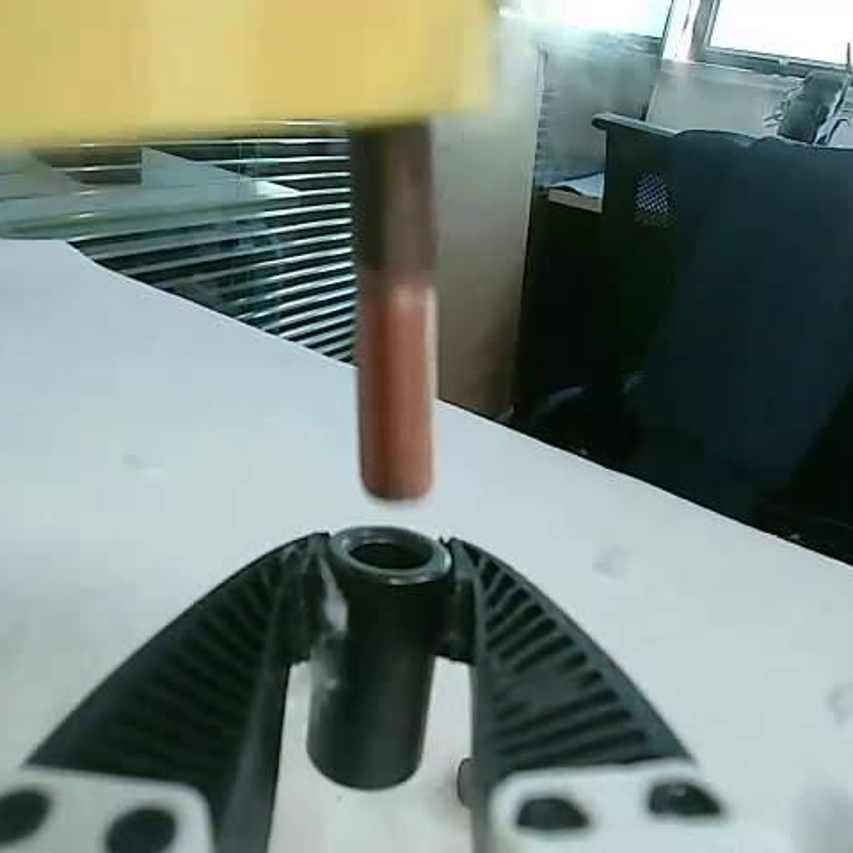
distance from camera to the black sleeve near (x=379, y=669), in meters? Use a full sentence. Looking through the camera, the black sleeve near (x=379, y=669) is about 0.12 meters away.
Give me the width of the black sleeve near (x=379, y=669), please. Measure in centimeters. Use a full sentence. The span of the black sleeve near (x=379, y=669) from edge to edge is 2 centimeters.
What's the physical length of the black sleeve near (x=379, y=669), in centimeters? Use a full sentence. Taking its longest dimension, the black sleeve near (x=379, y=669) measures about 4 centimeters.
